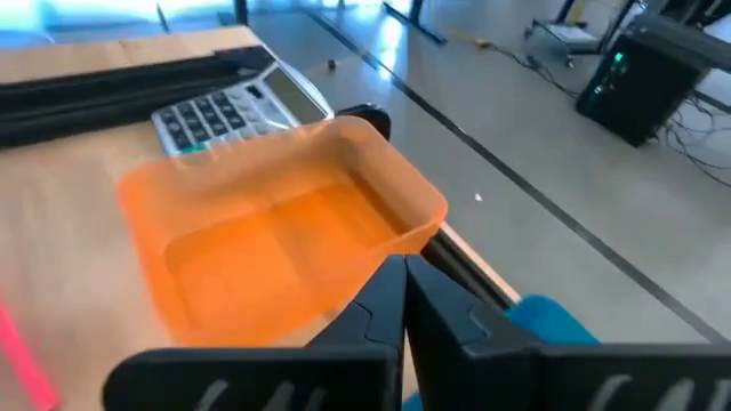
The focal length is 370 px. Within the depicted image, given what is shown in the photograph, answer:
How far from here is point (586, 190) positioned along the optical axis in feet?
6.144

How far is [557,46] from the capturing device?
322.7cm

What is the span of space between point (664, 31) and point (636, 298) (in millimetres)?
1731

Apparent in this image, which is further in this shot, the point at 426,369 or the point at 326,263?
the point at 326,263

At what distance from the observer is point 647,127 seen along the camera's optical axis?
220.3cm

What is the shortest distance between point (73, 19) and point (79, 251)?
2.289 m

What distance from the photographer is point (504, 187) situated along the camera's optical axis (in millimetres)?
1780

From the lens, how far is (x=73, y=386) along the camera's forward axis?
0.670 ft

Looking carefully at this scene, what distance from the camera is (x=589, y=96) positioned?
2391 mm

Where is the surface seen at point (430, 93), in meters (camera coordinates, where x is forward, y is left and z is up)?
(2.289, -0.359, 0.702)

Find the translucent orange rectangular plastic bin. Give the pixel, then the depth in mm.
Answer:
(274, 233), 297 mm

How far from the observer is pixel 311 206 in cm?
32.3

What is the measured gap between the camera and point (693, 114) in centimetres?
265.8

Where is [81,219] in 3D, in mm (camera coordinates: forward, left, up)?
(276, 218, -10)

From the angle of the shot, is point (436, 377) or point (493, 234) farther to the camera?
point (493, 234)

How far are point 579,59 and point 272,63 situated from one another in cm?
343.1

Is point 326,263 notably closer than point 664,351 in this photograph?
No

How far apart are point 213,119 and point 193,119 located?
0.018 m
